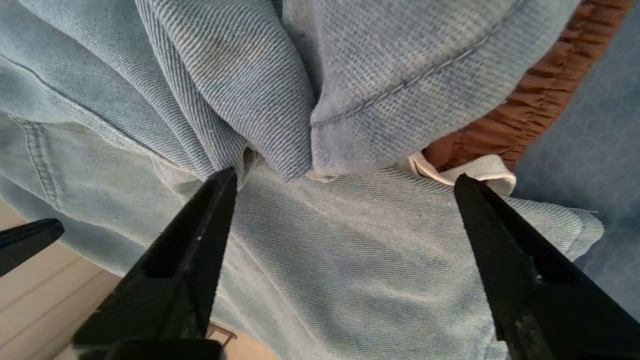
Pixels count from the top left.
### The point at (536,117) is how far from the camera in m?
0.127 meters

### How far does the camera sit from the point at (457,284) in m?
0.182 meters

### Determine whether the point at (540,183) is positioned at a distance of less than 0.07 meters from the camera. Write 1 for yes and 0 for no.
0

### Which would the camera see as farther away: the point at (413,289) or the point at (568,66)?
the point at (413,289)

